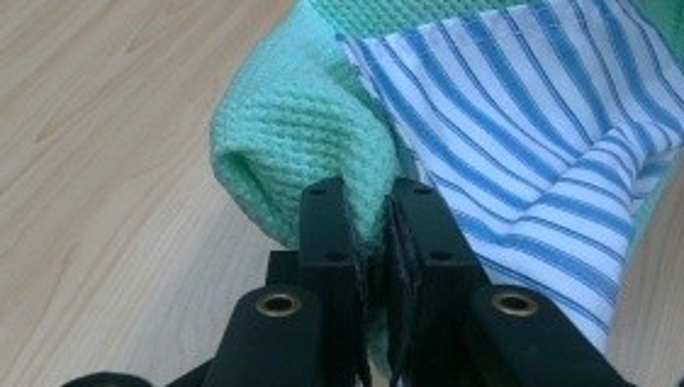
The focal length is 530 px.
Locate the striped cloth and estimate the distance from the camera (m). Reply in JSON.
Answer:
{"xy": [546, 137], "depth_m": 0.135}

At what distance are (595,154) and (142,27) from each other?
0.29 meters

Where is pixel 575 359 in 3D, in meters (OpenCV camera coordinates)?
(0.028, 0.020, 0.062)

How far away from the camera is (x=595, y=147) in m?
0.14

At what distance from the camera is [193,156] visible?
0.899ft

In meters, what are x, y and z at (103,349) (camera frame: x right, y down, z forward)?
(-0.102, 0.067, 0.218)

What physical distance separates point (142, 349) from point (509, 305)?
187mm

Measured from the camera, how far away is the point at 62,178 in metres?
0.27

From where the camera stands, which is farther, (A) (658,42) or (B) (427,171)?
(A) (658,42)

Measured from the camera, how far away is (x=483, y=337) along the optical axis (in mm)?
69

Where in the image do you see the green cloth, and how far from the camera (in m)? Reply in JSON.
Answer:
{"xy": [300, 137], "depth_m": 0.110}

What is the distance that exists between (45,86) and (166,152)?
0.09m

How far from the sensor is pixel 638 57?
145mm

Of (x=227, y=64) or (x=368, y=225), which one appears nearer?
(x=368, y=225)

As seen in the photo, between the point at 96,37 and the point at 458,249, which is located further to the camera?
the point at 96,37

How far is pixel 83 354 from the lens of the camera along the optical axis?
0.714 ft

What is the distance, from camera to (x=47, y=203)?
0.26 meters

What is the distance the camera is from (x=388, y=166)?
10.9cm

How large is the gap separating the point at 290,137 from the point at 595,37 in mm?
84
